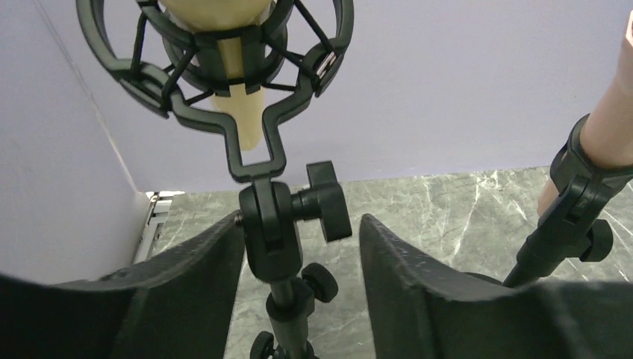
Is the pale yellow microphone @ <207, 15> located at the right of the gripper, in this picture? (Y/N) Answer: N
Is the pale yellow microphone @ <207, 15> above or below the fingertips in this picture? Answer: The pale yellow microphone @ <207, 15> appears above the fingertips in the picture.
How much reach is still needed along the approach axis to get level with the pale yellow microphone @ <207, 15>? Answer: The pale yellow microphone @ <207, 15> is 0.017 m ahead.
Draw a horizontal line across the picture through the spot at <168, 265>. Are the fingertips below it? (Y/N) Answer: N.
